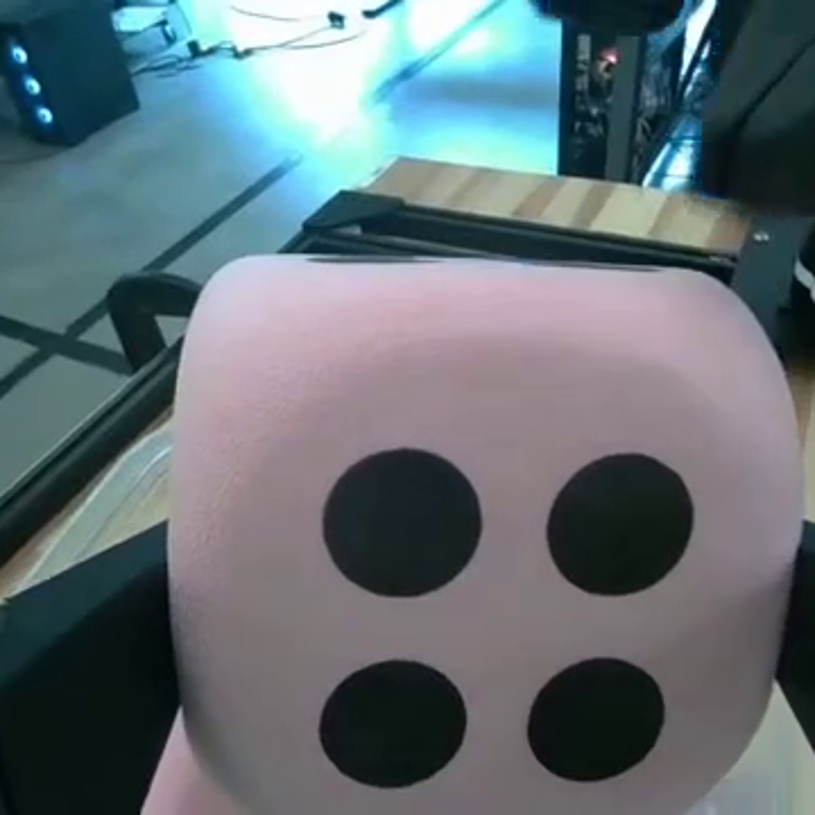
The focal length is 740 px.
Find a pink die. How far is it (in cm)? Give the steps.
Location: (490, 505)
Edge pixels: (172, 534), (794, 548)
Size in pixels = √((794 − 172)² + (548 − 534)²) = 622 px
True size ≈ 7.2 cm
Distance = focal length × true size ÷ size in pixels = 740 × 7.2 ÷ 622 = 8.6 cm
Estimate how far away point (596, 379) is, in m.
0.079
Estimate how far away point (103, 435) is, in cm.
43.3
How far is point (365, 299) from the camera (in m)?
0.080
